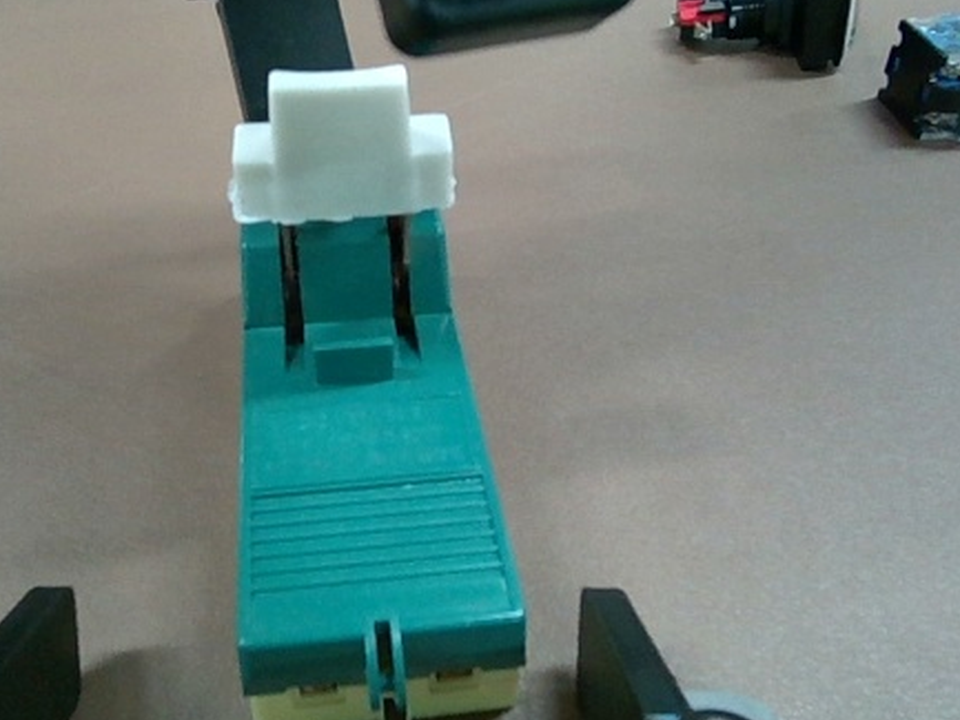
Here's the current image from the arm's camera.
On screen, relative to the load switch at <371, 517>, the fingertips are lower.
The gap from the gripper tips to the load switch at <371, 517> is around 1.5 in.
